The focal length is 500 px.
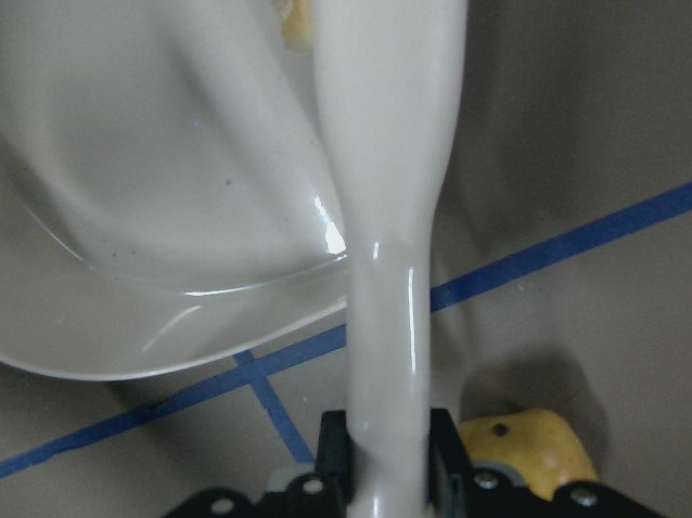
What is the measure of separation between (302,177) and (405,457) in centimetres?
11.1

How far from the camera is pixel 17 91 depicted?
19.8 centimetres

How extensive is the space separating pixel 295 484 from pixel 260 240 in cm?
11.7

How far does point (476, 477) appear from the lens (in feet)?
0.38

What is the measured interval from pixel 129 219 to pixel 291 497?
0.501 ft

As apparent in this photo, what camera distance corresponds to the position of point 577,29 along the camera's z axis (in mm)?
165

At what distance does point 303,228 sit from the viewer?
205mm

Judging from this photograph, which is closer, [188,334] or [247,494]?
[188,334]

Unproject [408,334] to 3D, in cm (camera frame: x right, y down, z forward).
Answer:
(1.6, 1.9, 12.9)

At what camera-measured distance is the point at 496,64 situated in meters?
0.17

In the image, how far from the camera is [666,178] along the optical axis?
174 mm

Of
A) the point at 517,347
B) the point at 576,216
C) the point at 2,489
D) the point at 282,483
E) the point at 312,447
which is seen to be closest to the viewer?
the point at 282,483

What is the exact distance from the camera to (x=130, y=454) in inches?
10.43

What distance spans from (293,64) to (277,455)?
0.590ft

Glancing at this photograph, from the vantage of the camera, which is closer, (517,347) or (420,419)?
(420,419)

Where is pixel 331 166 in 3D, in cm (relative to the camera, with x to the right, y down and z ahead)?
(-0.4, -2.5, 13.3)

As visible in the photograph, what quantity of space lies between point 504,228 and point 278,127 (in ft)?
0.31

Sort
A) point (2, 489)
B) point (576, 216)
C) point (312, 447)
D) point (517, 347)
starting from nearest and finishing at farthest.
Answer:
point (576, 216), point (517, 347), point (312, 447), point (2, 489)

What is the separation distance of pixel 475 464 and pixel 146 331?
14.7cm

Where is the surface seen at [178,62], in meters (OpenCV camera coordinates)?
(-0.062, -0.072, 0.184)

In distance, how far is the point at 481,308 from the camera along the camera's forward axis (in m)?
0.20

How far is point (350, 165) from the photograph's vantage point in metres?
0.13

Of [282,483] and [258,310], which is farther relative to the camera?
[258,310]
